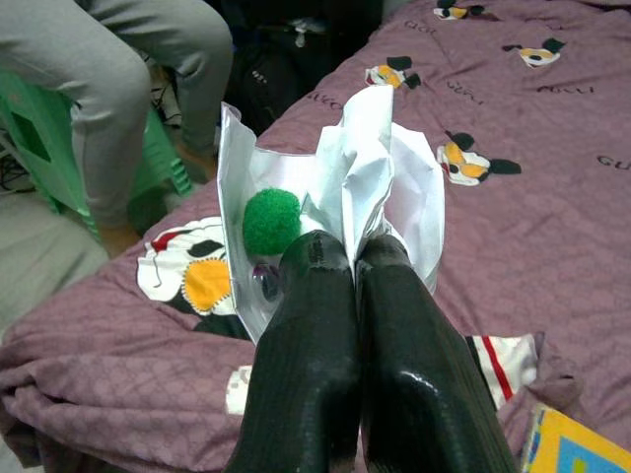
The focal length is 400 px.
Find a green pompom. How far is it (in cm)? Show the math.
Pixel: (271, 220)
Opposite edges: (271, 188), (271, 255)
Size in the image = 255 - 188 = 67 px
Physical size ≈ 1.8 cm
Depth = focal length × physical size / size in the image = 400 × 1.8 / 67 = 10.7 cm
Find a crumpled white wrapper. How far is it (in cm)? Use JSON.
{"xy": [380, 168], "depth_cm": 8.6}
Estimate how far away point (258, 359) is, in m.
0.06
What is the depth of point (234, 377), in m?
0.36
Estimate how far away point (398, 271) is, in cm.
7.5
